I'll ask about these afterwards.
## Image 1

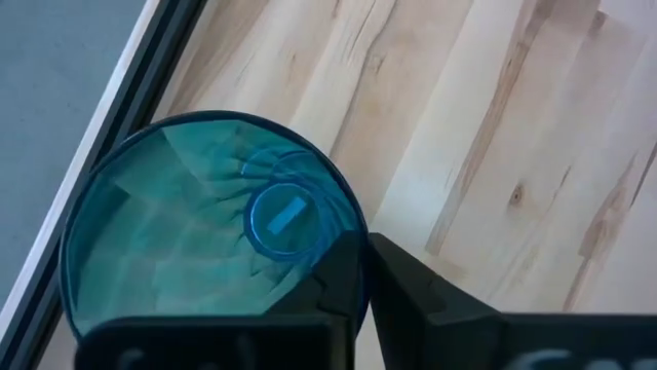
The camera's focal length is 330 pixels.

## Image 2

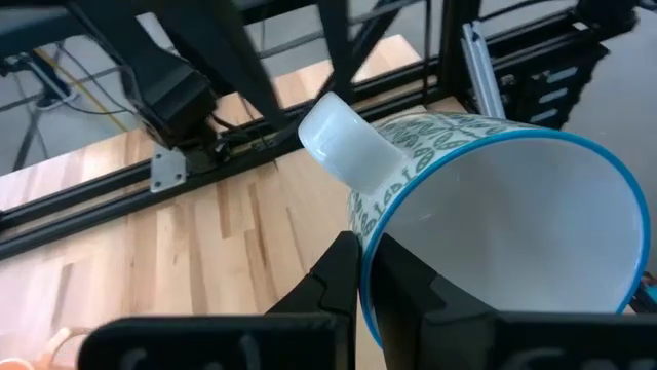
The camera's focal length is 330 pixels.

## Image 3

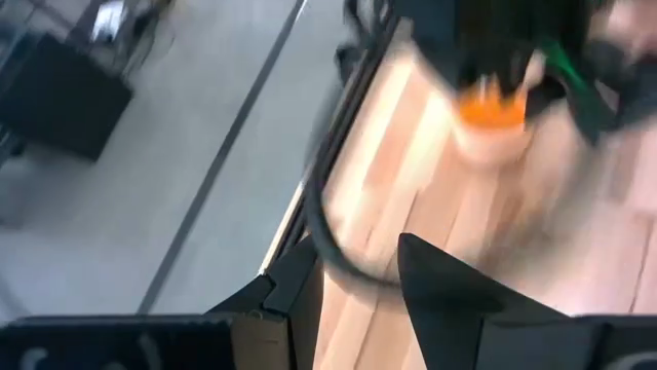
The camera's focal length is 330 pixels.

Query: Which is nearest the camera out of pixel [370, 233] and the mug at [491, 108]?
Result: the mug at [491, 108]
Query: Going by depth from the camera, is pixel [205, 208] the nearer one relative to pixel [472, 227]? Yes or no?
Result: no
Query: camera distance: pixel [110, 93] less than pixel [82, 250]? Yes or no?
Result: no
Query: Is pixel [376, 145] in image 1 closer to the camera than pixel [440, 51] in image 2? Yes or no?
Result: yes
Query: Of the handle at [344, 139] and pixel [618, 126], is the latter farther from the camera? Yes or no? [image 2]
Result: yes
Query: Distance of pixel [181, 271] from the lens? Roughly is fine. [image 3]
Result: 1.71 m
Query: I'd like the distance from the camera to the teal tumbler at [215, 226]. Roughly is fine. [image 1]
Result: 0.12 m
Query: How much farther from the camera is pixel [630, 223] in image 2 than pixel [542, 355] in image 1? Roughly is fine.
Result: 0.07 m
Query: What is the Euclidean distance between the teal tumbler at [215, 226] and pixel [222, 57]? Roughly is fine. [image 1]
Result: 0.18 m
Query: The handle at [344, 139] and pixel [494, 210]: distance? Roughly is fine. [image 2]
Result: 0.08 m
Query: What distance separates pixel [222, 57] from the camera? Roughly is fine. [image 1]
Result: 0.26 m
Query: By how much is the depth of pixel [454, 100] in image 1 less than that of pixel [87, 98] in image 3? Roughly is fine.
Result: 2.10 m
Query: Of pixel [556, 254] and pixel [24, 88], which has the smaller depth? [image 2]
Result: pixel [556, 254]
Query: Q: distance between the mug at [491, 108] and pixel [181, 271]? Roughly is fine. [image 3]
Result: 1.75 m
